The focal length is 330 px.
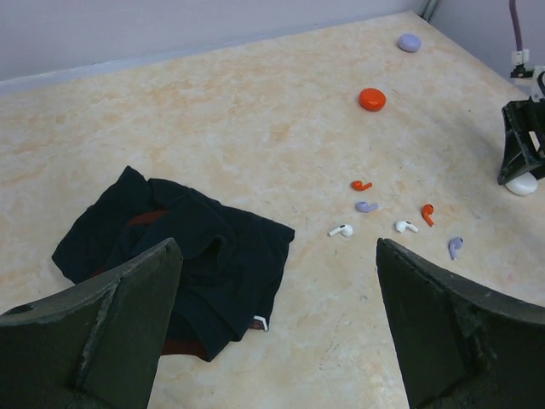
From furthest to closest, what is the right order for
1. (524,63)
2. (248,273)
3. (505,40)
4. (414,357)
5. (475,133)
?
(505,40), (475,133), (524,63), (248,273), (414,357)

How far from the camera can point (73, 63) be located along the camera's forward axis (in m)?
0.560

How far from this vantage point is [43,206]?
42.0 centimetres

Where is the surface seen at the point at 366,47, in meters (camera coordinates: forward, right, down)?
(0.719, 0.195, -0.343)

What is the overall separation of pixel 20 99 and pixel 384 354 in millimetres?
640

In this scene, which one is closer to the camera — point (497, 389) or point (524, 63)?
point (497, 389)

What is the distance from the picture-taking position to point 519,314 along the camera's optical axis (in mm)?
68

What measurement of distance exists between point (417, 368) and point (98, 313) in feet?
0.318

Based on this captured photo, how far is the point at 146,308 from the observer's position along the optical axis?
4.34 inches

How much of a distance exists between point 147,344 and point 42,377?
50mm

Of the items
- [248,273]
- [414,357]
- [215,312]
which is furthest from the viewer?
[248,273]

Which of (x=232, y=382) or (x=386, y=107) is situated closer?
(x=232, y=382)

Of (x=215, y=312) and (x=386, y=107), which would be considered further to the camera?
(x=386, y=107)

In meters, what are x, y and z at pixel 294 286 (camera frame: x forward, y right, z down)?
(0.399, 0.021, 0.098)

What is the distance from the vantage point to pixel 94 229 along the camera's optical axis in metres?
0.352

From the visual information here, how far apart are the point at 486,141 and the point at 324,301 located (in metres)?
0.436

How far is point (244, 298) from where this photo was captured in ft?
1.137

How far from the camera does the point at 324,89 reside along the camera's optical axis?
0.619 m

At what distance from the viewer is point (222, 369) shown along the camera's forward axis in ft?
1.116

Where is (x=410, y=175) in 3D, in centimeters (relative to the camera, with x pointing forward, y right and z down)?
(52.1, 21.0, -4.6)

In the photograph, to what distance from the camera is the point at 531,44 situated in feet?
2.274

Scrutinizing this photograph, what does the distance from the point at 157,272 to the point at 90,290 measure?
33 millimetres

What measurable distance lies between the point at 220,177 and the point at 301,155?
130 mm
